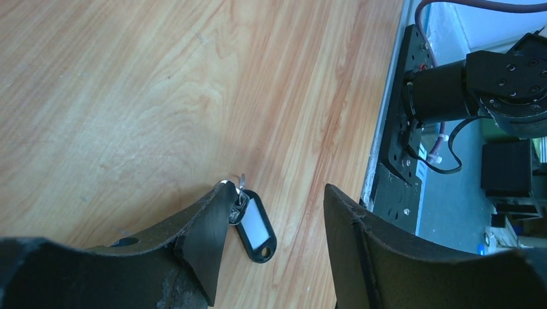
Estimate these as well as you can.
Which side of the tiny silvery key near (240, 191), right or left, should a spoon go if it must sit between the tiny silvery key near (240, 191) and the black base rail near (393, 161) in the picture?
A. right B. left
A.
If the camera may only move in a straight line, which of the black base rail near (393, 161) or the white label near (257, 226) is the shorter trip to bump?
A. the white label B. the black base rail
A.
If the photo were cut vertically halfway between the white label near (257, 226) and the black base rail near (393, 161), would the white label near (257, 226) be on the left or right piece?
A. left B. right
A.
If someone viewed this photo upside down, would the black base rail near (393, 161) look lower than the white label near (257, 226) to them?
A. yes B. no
A.
